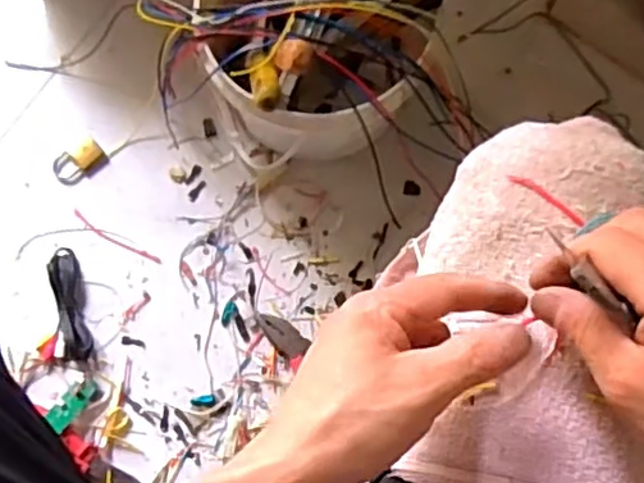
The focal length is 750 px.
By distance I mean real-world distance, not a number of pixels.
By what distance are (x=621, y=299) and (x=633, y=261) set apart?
0.054 ft

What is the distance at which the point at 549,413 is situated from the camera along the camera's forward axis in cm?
38.5

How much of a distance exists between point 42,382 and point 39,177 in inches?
9.15

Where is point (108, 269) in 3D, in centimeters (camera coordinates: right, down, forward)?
(-23.9, 3.4, 83.5)

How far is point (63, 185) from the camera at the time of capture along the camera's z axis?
0.857 m

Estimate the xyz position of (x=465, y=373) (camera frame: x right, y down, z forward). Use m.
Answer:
(0.063, 0.060, 0.332)

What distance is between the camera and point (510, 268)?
1.347 ft

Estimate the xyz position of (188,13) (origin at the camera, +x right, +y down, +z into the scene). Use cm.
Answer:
(-13.0, -21.6, 75.2)

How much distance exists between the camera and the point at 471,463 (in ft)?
1.305

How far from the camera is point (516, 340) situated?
347 millimetres

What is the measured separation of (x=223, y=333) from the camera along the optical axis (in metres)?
0.820

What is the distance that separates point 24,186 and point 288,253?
310mm

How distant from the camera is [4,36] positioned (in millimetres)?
898

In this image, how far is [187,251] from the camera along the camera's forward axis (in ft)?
2.761

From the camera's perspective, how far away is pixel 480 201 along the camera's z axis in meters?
0.436
